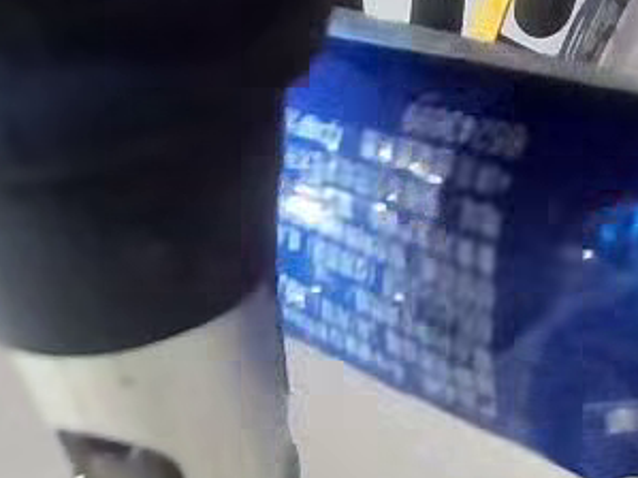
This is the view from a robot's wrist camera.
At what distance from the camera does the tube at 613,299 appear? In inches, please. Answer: 3.2 in.
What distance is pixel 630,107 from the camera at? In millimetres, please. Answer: 78 mm.
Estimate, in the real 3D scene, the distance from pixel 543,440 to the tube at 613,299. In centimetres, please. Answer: 2.5 cm.
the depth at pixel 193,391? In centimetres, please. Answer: 6.3 cm.
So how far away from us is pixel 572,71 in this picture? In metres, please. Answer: 0.081 m.
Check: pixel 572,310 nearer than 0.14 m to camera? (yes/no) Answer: Yes.
